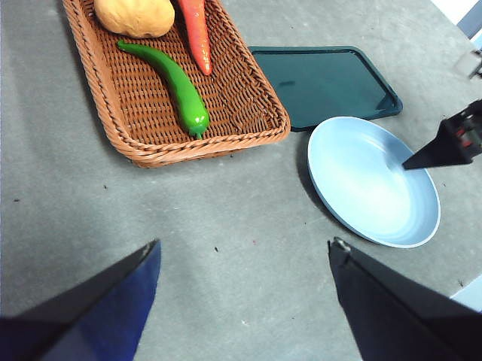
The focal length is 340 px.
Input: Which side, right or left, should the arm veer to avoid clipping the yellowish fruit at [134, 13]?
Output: Right.
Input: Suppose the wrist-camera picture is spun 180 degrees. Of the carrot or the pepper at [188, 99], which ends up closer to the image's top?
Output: The pepper.
